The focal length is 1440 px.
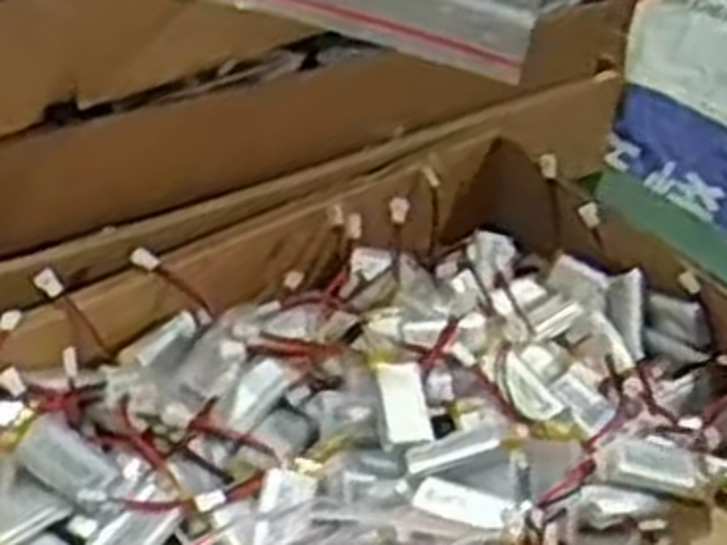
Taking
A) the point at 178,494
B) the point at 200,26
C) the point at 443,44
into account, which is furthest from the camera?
the point at 200,26

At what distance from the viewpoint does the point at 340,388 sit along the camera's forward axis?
0.572 meters

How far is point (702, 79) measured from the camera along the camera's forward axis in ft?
4.369

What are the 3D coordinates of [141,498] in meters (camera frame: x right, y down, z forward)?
(-0.081, 0.083, 0.532)

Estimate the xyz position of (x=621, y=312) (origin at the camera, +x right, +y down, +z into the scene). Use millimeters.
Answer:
(113, 18, 624)

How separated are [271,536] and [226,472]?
0.039m

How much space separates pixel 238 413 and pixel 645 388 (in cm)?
16.2

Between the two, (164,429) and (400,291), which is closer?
(164,429)

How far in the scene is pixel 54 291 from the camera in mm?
557

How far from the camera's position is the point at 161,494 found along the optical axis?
534 millimetres

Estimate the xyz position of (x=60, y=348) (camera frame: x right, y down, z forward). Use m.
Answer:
(-0.113, 0.029, 0.546)

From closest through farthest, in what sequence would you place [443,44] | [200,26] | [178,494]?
[443,44] < [178,494] < [200,26]

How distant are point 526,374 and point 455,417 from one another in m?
0.036

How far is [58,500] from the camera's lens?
1.736 feet

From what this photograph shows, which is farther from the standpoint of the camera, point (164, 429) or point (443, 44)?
point (164, 429)

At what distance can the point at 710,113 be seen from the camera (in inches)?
51.35

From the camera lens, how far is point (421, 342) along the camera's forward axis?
1.890 feet

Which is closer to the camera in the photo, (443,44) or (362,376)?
(443,44)

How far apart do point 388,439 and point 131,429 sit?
0.096 metres

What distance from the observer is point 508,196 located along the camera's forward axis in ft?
2.283

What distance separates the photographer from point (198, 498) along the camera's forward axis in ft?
1.740

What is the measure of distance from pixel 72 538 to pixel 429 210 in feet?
0.752

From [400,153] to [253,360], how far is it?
134mm
